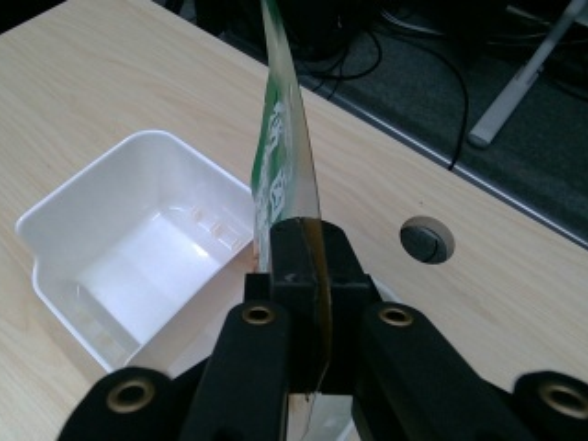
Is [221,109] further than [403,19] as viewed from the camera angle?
No

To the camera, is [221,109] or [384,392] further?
[221,109]

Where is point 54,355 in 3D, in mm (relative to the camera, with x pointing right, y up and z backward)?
(-184, -104, -291)

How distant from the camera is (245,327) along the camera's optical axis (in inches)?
2.63

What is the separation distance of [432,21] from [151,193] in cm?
165.3

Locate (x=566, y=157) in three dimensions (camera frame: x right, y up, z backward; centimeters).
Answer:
(87.8, 20.6, -135.7)

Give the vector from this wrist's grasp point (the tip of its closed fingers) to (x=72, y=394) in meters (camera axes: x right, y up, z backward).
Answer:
(-0.162, -0.121, -0.166)

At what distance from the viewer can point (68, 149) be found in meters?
0.388

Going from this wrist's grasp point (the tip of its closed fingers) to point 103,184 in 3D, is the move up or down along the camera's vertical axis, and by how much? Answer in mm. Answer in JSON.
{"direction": "up", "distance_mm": 33}

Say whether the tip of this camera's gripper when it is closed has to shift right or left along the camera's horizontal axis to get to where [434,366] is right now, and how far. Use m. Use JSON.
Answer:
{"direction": "right", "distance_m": 0.021}

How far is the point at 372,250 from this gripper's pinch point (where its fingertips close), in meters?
0.258

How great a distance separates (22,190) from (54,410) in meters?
0.207

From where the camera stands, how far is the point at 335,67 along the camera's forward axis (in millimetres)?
1502

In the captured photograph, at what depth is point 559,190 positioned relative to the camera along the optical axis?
4.226ft

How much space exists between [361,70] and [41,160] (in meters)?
1.327

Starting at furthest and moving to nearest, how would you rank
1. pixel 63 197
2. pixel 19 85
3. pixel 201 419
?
pixel 19 85 > pixel 63 197 > pixel 201 419

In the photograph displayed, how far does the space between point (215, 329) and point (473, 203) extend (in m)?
0.266

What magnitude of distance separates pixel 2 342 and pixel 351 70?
144.1 centimetres

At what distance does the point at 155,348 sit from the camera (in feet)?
0.828

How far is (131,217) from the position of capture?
0.336 metres

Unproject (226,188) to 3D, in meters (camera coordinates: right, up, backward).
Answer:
(-0.050, 0.024, -0.295)

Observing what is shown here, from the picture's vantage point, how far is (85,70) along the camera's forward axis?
1.461 ft

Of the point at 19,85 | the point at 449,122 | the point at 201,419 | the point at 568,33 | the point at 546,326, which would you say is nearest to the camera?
the point at 201,419

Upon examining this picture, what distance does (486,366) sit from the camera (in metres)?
0.318

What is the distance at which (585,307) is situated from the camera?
34.8 centimetres

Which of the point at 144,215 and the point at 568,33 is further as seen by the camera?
the point at 568,33

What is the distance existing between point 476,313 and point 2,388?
37.1 centimetres
